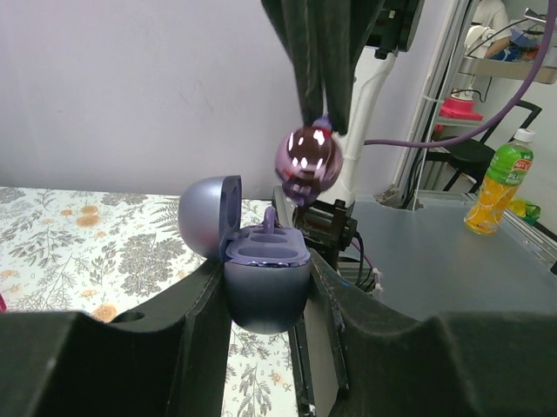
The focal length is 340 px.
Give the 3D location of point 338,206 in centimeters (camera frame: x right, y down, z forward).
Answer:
(8.8, -0.7, 45.4)

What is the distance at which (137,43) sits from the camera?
0.616 metres

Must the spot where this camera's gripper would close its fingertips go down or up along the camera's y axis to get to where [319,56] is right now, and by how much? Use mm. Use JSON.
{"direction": "up", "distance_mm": 60}

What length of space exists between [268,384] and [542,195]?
242.4 cm

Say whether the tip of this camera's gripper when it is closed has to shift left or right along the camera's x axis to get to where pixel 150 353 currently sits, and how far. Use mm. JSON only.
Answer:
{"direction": "left", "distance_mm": 16}

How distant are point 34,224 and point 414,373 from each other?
70.7cm

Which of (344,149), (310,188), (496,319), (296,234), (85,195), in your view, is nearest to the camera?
(496,319)

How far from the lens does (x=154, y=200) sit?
0.710 m

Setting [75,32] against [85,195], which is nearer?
[75,32]

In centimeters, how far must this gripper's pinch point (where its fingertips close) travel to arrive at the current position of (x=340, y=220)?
31.7

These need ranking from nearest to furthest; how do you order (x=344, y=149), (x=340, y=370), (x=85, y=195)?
1. (x=340, y=370)
2. (x=344, y=149)
3. (x=85, y=195)

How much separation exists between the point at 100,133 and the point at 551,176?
8.036ft

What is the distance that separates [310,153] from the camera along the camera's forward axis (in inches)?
3.44

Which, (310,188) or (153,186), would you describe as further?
(153,186)

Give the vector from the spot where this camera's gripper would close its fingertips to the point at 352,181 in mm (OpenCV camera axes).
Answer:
(109, -59, 304)

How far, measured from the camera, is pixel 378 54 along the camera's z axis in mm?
384

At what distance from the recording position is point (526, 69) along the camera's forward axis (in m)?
0.650

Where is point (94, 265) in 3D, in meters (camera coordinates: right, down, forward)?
(-0.274, 0.083, 0.524)

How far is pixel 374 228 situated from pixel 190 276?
2.117 ft

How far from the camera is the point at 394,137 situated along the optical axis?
29.64 inches

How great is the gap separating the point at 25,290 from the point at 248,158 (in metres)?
0.463

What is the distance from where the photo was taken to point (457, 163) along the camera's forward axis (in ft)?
5.794

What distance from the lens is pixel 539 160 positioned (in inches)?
82.27

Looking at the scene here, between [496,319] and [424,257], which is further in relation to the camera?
[424,257]

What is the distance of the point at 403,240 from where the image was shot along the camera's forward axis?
676 mm

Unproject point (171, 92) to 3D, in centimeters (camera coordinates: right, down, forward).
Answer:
(-19.7, -23.3, 66.4)
